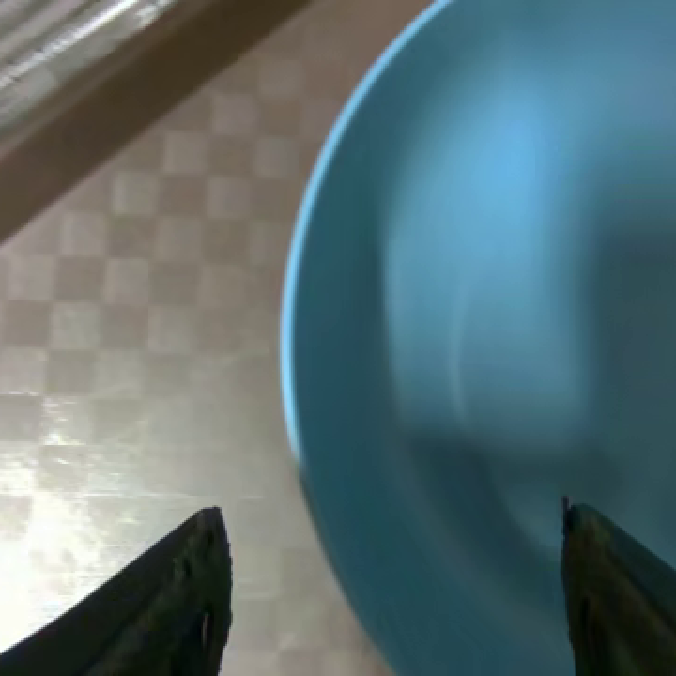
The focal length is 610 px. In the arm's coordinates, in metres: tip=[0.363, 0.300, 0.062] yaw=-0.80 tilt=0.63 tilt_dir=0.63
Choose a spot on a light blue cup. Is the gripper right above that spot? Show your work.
Light blue cup: pixel (637, 297)
Where the gripper would land: (366, 531)
Offset right in the image ≈ 0.081 m
Offset up in the image ≈ 0.061 m
Image right, in the arm's axes = (cos(yaw), sin(yaw)) = (cos(-0.80), sin(-0.80)) = (0.697, -0.717)
Image up, in the arm's axes = (-sin(yaw), cos(yaw)) = (0.717, 0.697)
Move = offset right · image right + offset up · image up = 0.081 · (0.697, -0.717) + 0.061 · (0.717, 0.697) = (0.100, -0.016) m
Goal = tip + move = (0.363, 0.300) + (0.100, -0.016) = (0.463, 0.284) m
Distance to move = √(0.100² + (-0.016)²) = 0.101 m
Lined up (within 0.02 m)? 0.101 ≥ 0.02, so no
